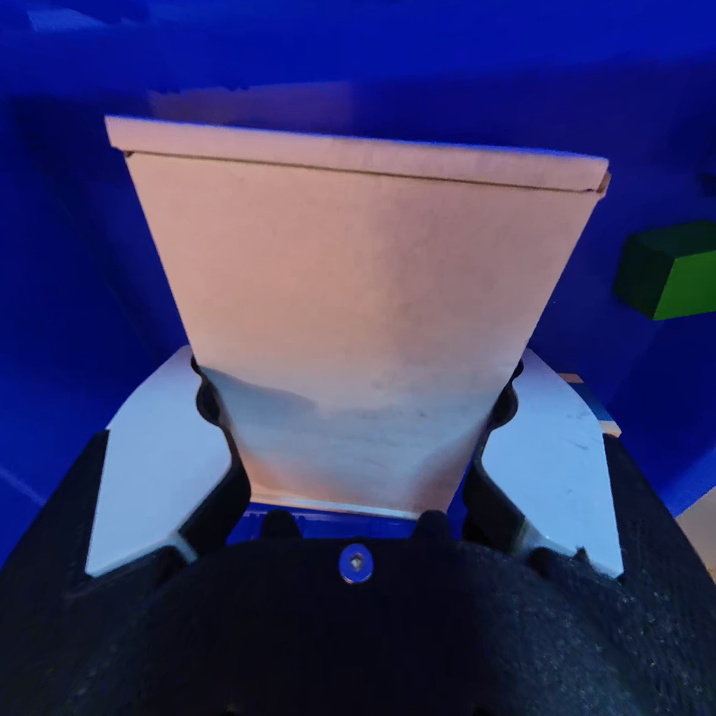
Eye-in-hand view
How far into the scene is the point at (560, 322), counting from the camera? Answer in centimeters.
14.3 cm

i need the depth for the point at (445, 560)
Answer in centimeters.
5.0 cm

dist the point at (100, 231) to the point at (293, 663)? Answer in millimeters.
167 mm

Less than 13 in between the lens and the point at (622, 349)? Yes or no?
Yes

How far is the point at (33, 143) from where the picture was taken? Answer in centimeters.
11.1 cm

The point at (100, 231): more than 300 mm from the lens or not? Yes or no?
No

